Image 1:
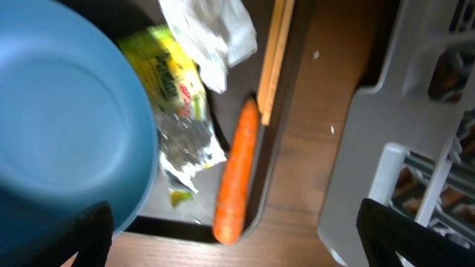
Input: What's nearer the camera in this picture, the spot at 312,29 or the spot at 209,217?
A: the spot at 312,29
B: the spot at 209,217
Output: A
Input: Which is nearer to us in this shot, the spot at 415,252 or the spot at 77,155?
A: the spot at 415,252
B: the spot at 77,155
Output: A
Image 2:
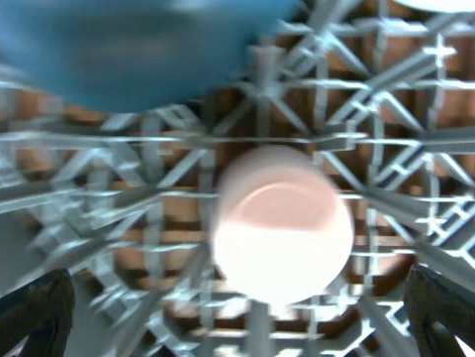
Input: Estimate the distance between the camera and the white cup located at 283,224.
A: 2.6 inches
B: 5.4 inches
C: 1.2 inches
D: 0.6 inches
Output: B
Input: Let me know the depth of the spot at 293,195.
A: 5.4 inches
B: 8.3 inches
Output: A
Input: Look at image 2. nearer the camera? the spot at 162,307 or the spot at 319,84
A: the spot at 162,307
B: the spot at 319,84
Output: B
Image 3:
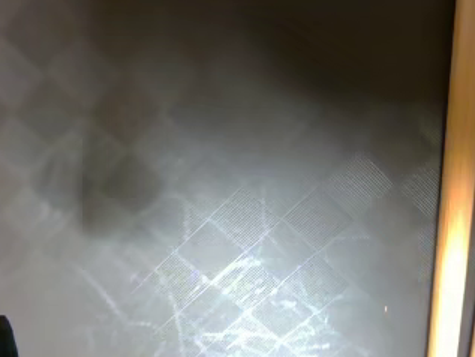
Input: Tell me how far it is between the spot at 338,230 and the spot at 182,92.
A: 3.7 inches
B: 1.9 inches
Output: B
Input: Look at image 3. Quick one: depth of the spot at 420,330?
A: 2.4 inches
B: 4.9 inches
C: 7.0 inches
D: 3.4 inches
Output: B
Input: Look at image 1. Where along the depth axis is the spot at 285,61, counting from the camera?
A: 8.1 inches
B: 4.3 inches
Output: A
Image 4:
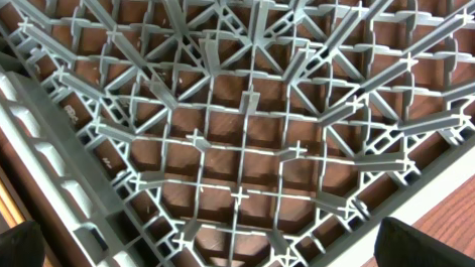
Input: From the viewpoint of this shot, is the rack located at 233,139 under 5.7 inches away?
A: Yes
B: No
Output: B
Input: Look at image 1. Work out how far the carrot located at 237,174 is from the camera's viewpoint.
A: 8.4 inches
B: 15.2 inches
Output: A
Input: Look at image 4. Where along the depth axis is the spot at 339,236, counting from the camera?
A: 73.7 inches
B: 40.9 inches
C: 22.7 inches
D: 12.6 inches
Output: D
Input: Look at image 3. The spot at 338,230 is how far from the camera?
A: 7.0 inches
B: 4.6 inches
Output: B
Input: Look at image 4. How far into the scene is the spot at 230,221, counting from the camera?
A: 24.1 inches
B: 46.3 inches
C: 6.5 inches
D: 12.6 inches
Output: D
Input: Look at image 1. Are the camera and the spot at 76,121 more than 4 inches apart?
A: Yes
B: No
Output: A
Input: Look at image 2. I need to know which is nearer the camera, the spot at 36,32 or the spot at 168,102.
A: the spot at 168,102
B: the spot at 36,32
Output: B
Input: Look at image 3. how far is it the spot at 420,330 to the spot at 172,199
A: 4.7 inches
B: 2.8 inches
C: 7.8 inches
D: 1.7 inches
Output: B
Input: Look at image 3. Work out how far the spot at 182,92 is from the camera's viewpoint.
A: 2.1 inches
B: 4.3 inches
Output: B
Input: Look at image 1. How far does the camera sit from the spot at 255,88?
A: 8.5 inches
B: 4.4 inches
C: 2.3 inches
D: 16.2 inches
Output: A
